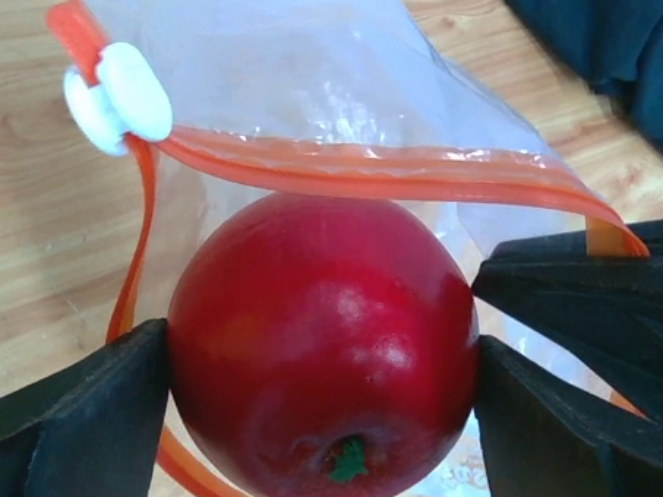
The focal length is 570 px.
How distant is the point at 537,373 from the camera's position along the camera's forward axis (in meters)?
0.113

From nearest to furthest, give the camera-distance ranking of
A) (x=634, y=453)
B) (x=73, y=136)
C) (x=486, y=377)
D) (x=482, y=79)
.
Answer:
(x=634, y=453) < (x=486, y=377) < (x=73, y=136) < (x=482, y=79)

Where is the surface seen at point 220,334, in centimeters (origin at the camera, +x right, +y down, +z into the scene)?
(-2.3, 1.7, 11.5)

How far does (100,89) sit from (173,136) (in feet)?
0.057

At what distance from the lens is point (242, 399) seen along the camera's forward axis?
0.370 ft

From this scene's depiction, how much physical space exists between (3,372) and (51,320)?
0.032 m

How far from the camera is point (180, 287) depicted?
13.0 centimetres

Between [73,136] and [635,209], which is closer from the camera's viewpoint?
[73,136]

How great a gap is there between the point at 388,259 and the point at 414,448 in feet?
0.134

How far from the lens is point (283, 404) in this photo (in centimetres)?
11.1

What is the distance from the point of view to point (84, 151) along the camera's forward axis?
0.300 metres

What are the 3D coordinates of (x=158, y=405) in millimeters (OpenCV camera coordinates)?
(-41, 38, 134)

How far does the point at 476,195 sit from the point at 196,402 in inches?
2.95

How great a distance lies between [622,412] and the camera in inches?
3.66

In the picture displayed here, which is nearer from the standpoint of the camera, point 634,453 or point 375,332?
point 634,453

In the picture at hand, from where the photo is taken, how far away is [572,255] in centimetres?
12.7

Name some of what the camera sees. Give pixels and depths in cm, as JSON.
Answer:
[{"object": "zipper", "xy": [362, 161], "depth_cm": 12.6}, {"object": "glossy red apple", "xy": [318, 348], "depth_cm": 11.0}]

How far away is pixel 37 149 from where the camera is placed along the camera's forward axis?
28.9cm
